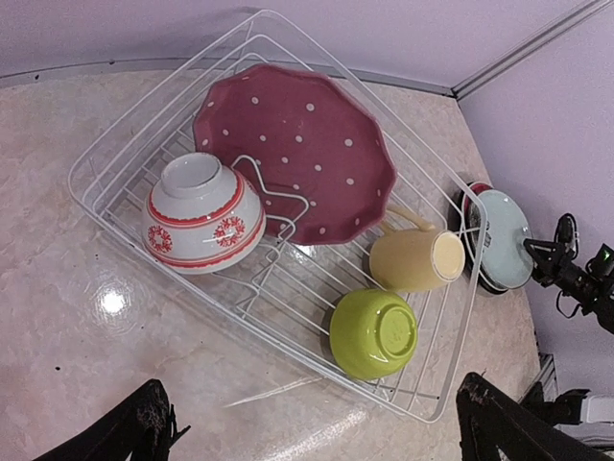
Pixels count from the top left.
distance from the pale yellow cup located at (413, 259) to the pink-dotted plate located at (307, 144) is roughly 17.4 cm
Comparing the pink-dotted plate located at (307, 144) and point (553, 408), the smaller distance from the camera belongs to the pink-dotted plate located at (307, 144).
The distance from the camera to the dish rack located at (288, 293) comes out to 38.3 cm.
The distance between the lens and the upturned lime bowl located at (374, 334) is 33.7 cm.
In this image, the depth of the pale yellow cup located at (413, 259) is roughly 36.2 cm.
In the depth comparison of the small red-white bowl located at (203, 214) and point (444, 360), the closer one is the small red-white bowl located at (203, 214).
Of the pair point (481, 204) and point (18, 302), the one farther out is point (481, 204).
